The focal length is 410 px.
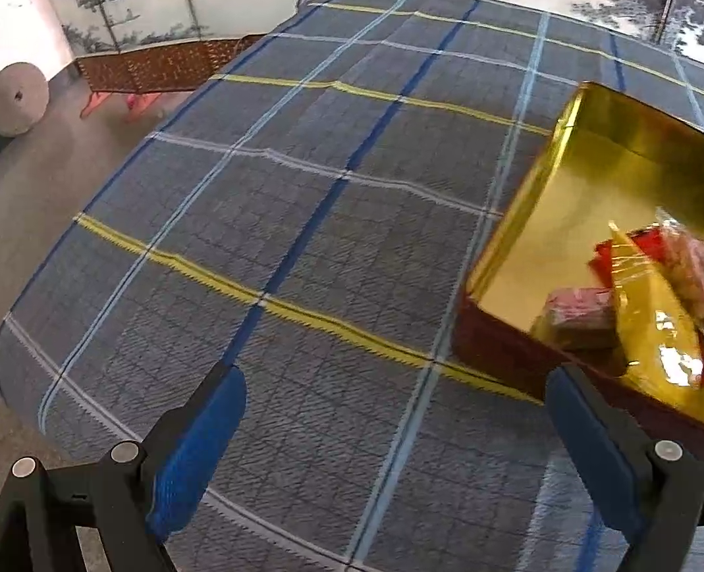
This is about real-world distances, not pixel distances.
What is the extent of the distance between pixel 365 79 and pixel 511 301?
0.26 m

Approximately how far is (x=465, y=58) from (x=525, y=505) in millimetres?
400

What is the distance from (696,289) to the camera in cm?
15.6

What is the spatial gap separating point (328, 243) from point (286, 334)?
0.209 feet

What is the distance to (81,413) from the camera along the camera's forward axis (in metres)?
0.20

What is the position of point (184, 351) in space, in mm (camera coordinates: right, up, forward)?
(-97, -38, 218)

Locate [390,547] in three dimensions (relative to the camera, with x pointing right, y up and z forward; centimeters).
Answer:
(1.4, -11.7, 15.3)

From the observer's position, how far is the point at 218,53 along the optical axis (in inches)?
49.89

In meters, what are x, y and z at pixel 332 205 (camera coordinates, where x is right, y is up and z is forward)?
(-0.013, 0.053, 0.265)

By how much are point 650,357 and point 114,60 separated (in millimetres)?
2067

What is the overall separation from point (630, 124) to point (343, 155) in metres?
0.23

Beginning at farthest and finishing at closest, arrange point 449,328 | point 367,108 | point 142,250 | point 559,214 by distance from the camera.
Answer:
point 367,108 > point 142,250 > point 559,214 > point 449,328

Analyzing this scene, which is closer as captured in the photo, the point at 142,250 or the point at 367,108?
the point at 142,250

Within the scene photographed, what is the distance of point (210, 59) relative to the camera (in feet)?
4.28

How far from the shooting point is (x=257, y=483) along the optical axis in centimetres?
17.5

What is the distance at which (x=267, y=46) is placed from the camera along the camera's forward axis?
422 mm

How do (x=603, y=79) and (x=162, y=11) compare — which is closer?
(x=603, y=79)

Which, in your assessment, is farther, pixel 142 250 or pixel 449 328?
pixel 142 250

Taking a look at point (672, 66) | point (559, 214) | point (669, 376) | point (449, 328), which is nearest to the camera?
point (669, 376)

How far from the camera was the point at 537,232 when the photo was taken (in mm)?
235

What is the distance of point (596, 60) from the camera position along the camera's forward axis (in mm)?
358

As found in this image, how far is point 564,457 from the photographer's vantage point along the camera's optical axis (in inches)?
6.43

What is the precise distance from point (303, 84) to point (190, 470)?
0.37 metres
